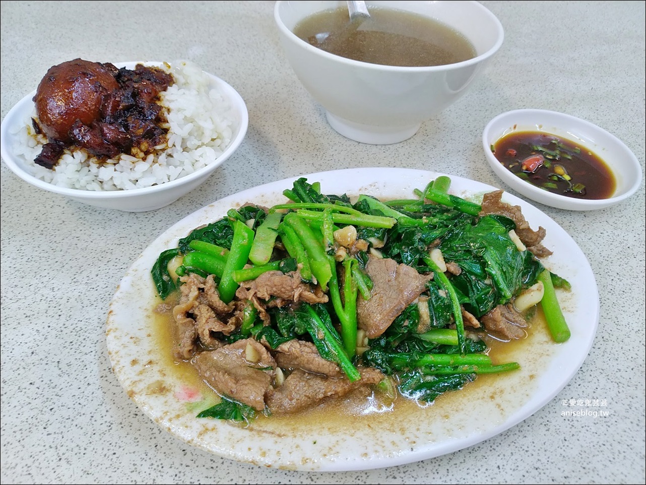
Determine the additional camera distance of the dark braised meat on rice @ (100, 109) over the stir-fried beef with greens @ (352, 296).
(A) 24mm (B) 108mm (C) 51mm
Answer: C
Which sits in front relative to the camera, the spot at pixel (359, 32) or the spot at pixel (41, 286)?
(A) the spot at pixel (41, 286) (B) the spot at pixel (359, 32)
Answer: A
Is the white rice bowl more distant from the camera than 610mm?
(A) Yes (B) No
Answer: B
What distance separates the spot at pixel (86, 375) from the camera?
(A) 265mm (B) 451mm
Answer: A
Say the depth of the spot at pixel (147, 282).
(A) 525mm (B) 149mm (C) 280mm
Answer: C
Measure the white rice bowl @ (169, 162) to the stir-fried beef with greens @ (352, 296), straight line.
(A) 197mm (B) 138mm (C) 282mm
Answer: B
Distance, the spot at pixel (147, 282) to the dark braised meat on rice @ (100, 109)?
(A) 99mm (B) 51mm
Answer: A
